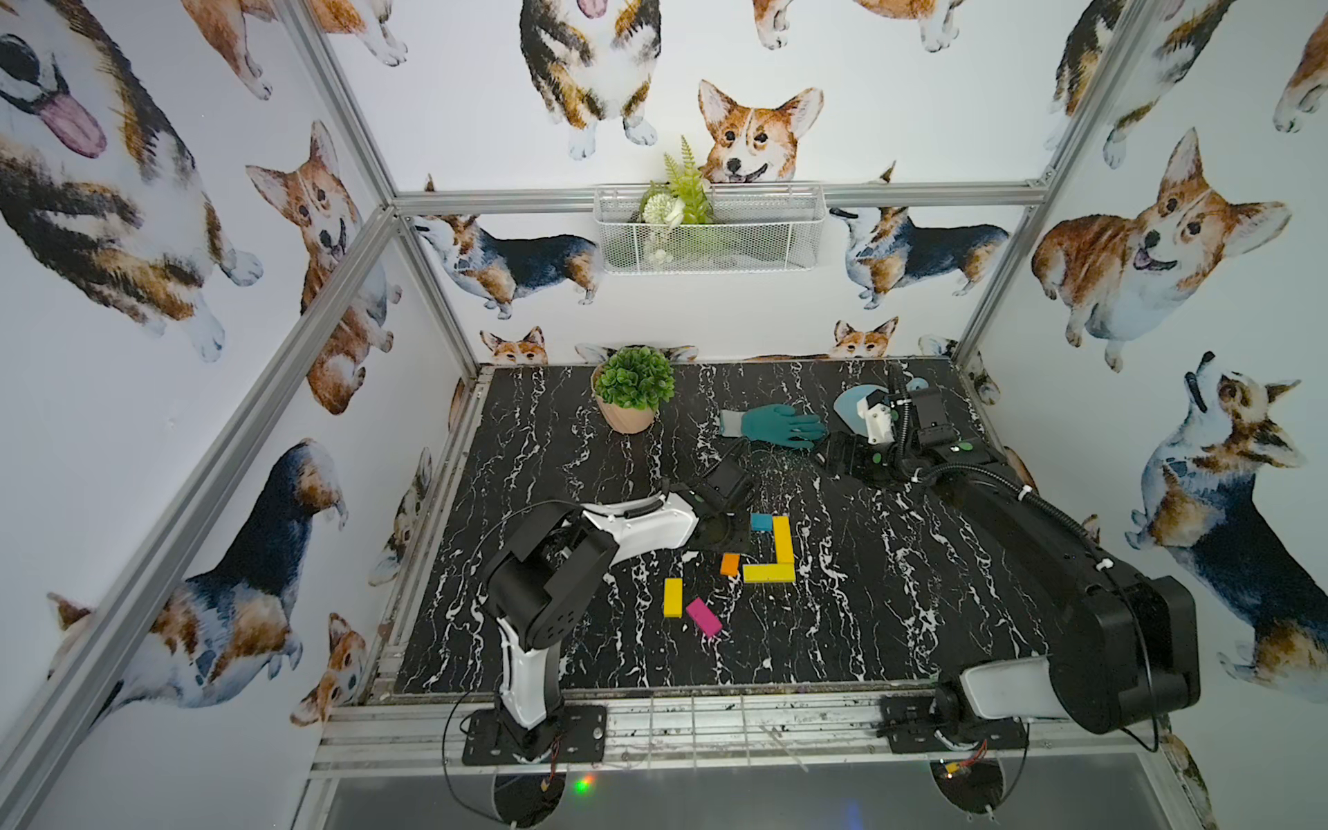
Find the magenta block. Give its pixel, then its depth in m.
(702, 614), 0.860 m
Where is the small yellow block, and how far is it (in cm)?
(672, 587), 88.6 cm
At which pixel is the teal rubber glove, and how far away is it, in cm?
(782, 423), 111.4 cm
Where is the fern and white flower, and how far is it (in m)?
(676, 211), 0.831 m
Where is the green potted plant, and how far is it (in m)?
(629, 384), 0.977 m
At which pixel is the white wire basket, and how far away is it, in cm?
(753, 227), 86.0 cm
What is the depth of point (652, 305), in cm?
116.3
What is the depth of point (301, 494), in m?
0.72
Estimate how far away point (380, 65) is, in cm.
78.5
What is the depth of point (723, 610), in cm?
87.0
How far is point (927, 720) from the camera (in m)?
0.76
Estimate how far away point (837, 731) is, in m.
0.76
